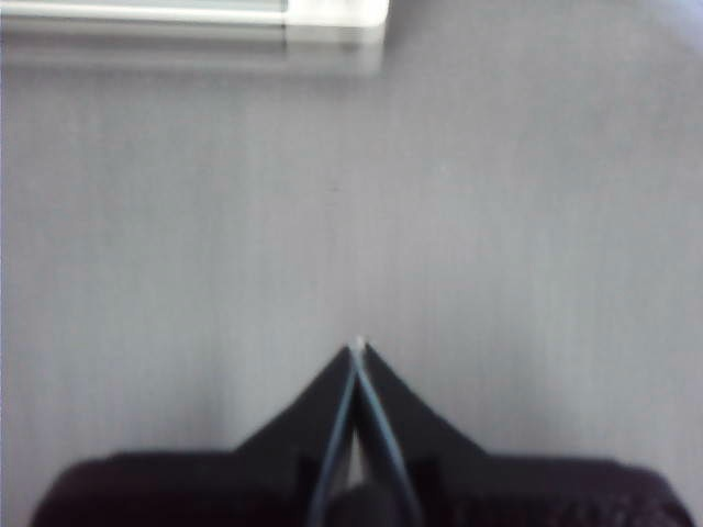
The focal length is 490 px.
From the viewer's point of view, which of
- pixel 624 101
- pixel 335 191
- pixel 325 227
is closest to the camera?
pixel 325 227

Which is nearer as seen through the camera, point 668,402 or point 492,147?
point 668,402

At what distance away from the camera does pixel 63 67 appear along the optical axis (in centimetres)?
33.7

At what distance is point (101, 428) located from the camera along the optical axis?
0.191 m

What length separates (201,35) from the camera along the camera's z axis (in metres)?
0.321

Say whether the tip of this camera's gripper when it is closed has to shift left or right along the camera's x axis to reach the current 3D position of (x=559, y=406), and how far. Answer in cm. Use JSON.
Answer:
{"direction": "right", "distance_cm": 8.7}

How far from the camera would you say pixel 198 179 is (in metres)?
0.288

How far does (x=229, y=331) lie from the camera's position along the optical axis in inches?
8.85

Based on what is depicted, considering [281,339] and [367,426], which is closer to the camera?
[367,426]

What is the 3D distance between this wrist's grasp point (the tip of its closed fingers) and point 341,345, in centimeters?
9.3

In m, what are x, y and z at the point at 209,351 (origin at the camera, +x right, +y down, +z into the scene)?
(-0.066, 0.039, 0.216)

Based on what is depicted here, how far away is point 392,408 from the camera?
0.094 metres

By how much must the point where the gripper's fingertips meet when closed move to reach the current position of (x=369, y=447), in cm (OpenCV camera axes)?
(0.2, 1.3, -3.0)

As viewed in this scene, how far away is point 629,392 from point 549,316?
1.89 inches

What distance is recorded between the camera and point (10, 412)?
19.1 cm

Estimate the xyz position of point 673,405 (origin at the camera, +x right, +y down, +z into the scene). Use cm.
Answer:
(14.0, 6.4, 22.2)

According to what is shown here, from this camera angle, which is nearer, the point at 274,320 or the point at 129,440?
the point at 129,440

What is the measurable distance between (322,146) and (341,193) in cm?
4.5

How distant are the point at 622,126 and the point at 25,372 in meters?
0.404

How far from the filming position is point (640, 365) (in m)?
0.235

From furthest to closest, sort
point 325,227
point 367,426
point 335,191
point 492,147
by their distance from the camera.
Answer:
point 492,147
point 335,191
point 325,227
point 367,426

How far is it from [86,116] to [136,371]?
189 millimetres

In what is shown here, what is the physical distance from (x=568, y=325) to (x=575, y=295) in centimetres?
2.1

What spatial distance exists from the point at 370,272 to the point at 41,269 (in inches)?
6.22

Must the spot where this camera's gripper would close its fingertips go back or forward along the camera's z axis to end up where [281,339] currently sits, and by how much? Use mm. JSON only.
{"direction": "forward", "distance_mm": 91}

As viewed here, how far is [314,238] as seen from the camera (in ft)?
0.878

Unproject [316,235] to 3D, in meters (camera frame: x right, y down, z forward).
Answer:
(-0.024, -0.014, 0.269)
